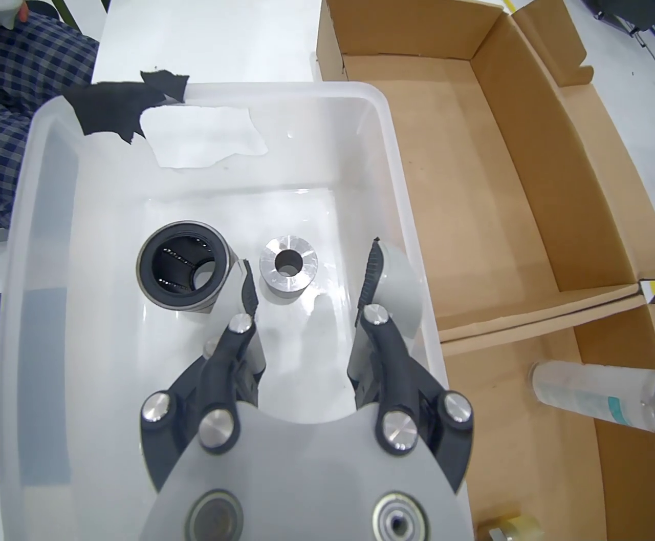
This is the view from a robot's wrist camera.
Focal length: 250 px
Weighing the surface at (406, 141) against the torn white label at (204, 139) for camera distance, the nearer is the torn white label at (204, 139).
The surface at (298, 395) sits 19 cm from the camera.
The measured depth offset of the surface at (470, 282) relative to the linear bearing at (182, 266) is 5 cm.
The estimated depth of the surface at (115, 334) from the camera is 18 cm.
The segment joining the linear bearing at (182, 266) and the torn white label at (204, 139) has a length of 9 cm.
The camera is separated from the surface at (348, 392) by 19 cm.
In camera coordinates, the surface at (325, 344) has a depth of 20 cm.
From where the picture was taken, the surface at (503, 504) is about 18 cm away.
